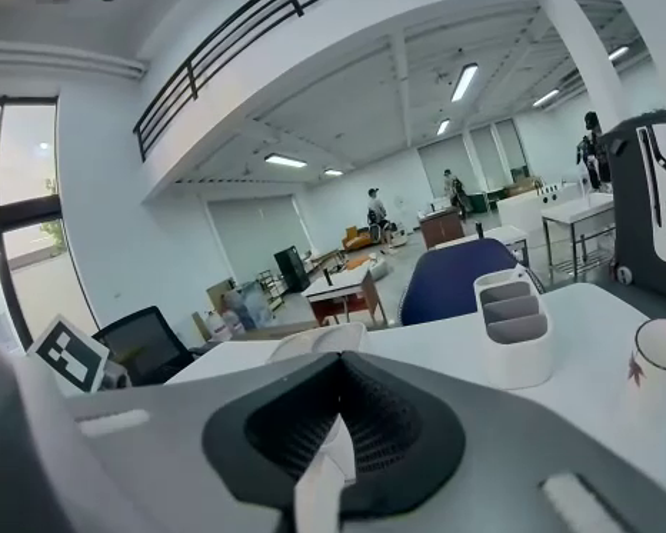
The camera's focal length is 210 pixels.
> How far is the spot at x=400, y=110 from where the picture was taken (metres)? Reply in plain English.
In camera coordinates, the spot at x=400, y=110 has a depth of 3.10 m.
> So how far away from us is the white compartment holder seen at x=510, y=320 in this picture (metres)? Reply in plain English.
The white compartment holder seen at x=510, y=320 is at a depth of 0.24 m.
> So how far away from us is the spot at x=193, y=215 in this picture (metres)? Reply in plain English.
The estimated depth of the spot at x=193, y=215 from the camera is 3.35 m.
